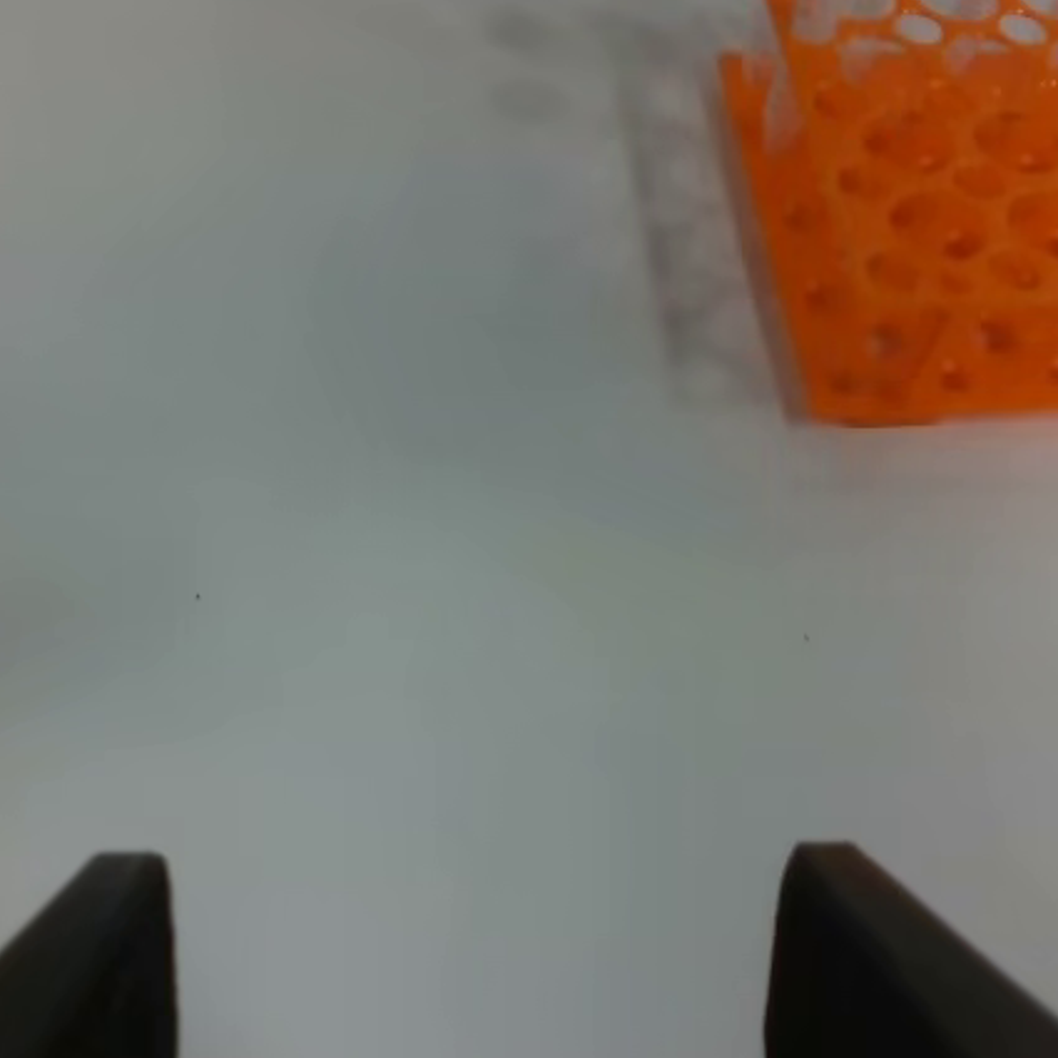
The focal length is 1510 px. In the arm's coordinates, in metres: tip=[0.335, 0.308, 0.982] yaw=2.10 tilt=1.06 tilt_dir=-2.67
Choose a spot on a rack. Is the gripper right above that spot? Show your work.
Rack: pixel (984, 230)
Where the gripper would land: below the image
Error right in the image ≈ 0.185 m
Error up in the image ≈ 0.318 m
Image right, in the arm's axes = (cos(yaw), sin(yaw)) = (cos(2.10), sin(2.10)) = (-0.505, 0.863)
Image up, in the arm's axes = (-sin(yaw), cos(yaw)) = (-0.863, -0.505)
Move = error right × image right + error up × image up = 0.185 × (-0.505, 0.863) + 0.318 × (-0.863, -0.505) = (-0.368, -0.001) m
Target = tip + move = (0.335, 0.308) + (-0.368, -0.001) = (-0.033, 0.307) m
Distance to move = √((-0.368)² + (-0.001)²) = 0.368 m
Lined up (within 0.02 m)? 0.368 ≥ 0.02, so no
